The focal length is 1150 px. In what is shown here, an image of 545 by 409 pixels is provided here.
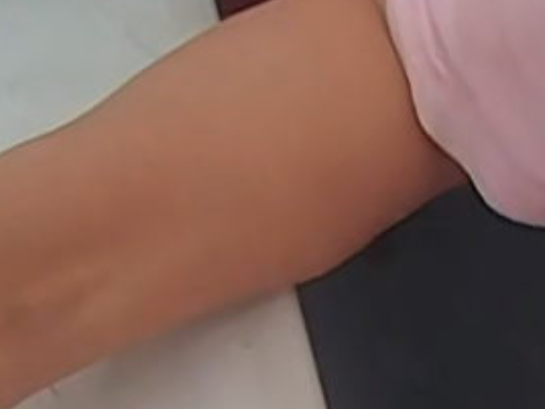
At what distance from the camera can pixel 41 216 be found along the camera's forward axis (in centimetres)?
28.0

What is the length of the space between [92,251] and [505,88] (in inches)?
4.90

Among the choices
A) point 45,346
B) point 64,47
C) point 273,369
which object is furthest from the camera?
point 64,47

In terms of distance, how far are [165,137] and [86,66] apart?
0.14 metres

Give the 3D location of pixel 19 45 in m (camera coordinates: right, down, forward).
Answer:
(-0.099, -0.062, 0.442)

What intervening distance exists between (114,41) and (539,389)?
0.23 meters

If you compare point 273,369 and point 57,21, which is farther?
point 57,21

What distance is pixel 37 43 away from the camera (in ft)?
1.47

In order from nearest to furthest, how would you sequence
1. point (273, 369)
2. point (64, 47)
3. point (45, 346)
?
point (45, 346) → point (273, 369) → point (64, 47)

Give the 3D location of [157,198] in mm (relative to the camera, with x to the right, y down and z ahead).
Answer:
(-30, -2, 303)

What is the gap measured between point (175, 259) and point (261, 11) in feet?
0.34

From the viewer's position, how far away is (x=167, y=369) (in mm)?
339

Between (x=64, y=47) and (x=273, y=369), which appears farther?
(x=64, y=47)

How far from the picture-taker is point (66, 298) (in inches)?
11.37

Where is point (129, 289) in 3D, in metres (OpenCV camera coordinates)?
(-0.038, 0.022, 0.303)

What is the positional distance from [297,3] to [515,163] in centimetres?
9.2

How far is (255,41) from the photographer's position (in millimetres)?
363

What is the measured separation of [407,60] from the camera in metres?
0.36

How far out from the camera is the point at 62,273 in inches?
11.25

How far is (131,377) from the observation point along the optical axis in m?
0.33

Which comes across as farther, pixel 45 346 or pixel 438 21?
pixel 438 21

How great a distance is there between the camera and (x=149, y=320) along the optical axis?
12.34 inches

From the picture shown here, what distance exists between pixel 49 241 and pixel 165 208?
3.7 centimetres
